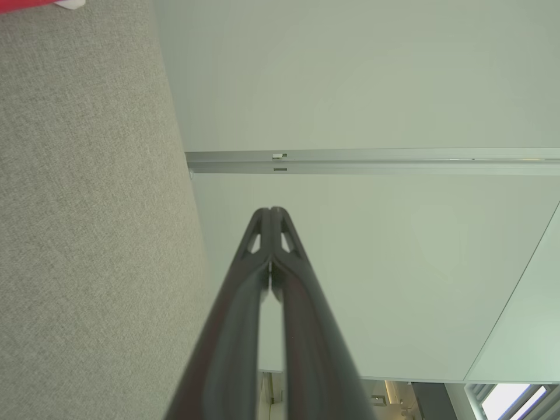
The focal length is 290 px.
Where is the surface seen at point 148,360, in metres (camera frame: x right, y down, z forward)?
(-0.134, 0.154, 0.286)

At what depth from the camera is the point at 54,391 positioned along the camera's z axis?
17.2cm

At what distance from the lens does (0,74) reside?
5.12 inches

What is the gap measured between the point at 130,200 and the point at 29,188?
102 mm

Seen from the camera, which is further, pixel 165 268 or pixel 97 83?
pixel 165 268

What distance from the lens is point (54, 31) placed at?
0.535ft

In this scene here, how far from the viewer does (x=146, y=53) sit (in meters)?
0.28

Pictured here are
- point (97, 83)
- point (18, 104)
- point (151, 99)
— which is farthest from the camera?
point (151, 99)

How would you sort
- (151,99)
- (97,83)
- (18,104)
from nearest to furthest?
(18,104)
(97,83)
(151,99)

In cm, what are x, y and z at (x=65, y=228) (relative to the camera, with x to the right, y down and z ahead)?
(-14.2, 1.2, 17.9)

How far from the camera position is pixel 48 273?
0.546 feet

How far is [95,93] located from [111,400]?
9.80 inches

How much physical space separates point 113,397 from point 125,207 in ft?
0.53

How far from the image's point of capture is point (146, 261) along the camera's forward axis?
283 millimetres

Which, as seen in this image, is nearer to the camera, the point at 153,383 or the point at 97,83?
the point at 97,83

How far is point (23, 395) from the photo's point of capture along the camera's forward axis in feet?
0.49

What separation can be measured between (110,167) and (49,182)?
62 millimetres

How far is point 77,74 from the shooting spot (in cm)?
18.4

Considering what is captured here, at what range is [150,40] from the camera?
0.954 ft

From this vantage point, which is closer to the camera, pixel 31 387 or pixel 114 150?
pixel 31 387

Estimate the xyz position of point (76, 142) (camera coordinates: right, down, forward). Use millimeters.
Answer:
(-140, -47, 185)

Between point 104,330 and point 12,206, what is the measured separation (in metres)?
0.12

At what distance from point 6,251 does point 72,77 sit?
0.395 feet
